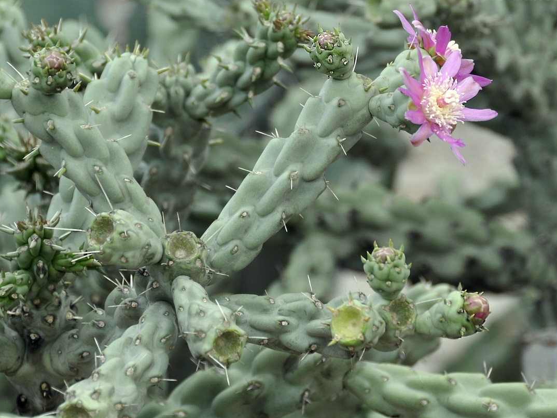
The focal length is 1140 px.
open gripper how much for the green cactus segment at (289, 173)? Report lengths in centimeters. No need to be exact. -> 4
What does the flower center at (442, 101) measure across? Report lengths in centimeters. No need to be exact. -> 2
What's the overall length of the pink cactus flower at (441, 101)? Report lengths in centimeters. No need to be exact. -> 6
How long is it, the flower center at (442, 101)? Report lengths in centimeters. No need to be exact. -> 3
